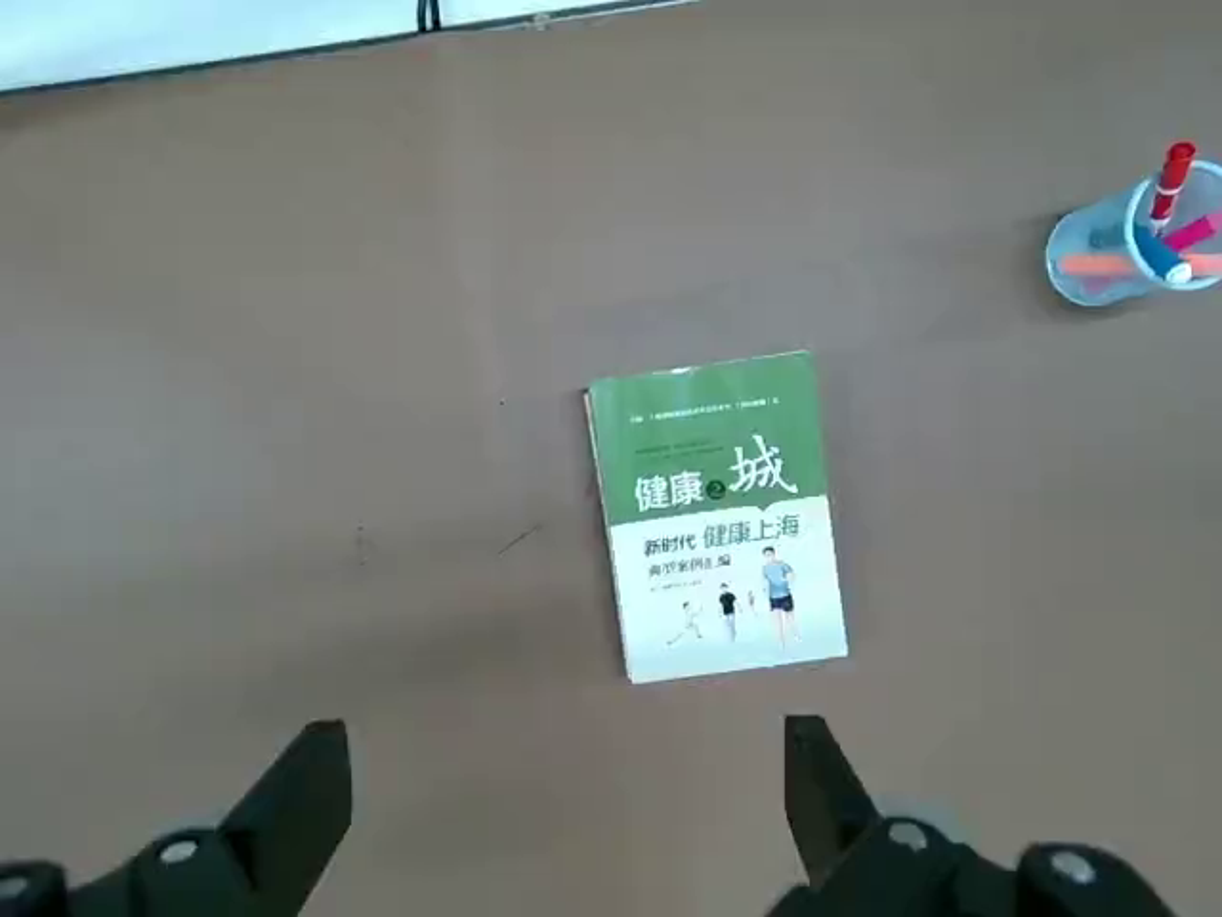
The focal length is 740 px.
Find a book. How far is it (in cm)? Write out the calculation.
Pixel: (707, 449)
Opposite edges: (697, 367), (737, 670)
Span in the image = sqrt((737 - 697)**2 + (670 - 367)**2) = 306 px
Real span ~ 24.0 cm
Depth = focal length * real span / span in the image = 740 * 24.0 / 306 = 58.0 cm
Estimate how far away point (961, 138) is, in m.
0.611
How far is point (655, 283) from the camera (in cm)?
61.0
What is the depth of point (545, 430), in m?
0.613
